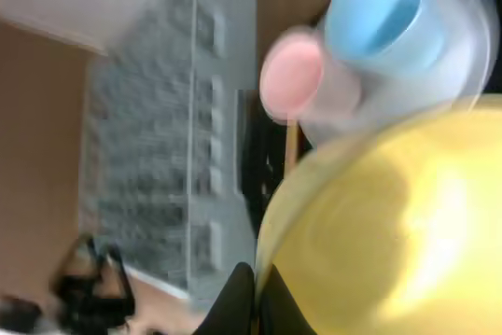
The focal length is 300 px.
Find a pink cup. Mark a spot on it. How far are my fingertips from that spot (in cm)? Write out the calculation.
Where the fingertips would meet: at (254, 278), depth ≈ 9.5 cm
Pink cup: at (310, 87), depth ≈ 28.5 cm
Ahead = object depth - fingertip depth = 28.5 - 9.5 = 19.0 cm
Right of the fingertips ≈ 5.2 cm
Down from the fingertips ≈ -11.0 cm
Distance = sqrt(ahead^2 + right^2 + down^2) = sqrt(19.0^2 + 5.2^2 + (-11.0)^2) = 22.6 cm
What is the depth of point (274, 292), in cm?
7.2
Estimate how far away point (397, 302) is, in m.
0.131
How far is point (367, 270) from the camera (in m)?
0.129
